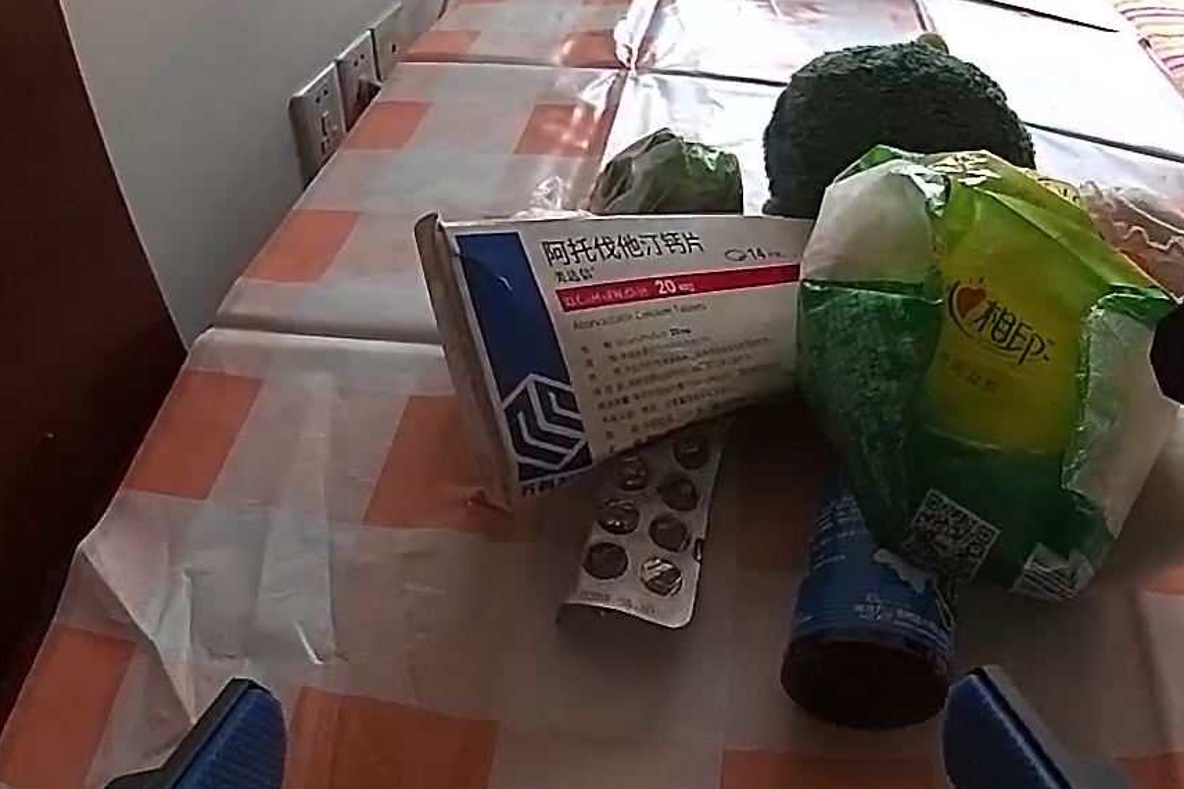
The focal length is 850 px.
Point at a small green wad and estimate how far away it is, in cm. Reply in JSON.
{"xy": [664, 172], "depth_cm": 28.3}
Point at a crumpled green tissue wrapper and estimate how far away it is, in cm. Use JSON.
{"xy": [978, 361], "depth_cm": 18.7}
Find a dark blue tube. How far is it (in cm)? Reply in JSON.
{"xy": [868, 608], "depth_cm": 18.6}
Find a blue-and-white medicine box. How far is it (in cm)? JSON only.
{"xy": [599, 332], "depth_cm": 22.9}
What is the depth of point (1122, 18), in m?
0.620
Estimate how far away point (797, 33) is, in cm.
51.4
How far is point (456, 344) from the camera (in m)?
0.215
